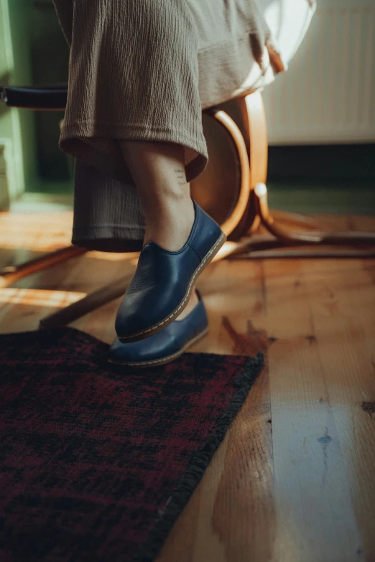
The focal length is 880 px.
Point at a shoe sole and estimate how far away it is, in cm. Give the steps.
Location: (185, 298)
Opposite edges: (131, 342), (225, 237)
Size in pixels = √((225 − 131)² + (342 − 237)²) = 141 px
Real size ≈ 19.8 cm
Distance from the camera = focal length × real size / size in pixels = 880 × 19.8 / 141 = 123.6 cm
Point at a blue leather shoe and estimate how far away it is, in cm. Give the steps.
Location: (167, 281)
Opposite edges: (119, 339), (213, 220)
Size in pixels = √((213 − 119)² + (339 − 220)²) = 152 px
Real size ≈ 21.2 cm
Distance from the camera = focal length × real size / size in pixels = 880 × 21.2 / 152 = 122.7 cm
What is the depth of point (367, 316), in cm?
150.9
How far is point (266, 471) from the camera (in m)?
1.043
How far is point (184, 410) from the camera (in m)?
1.156
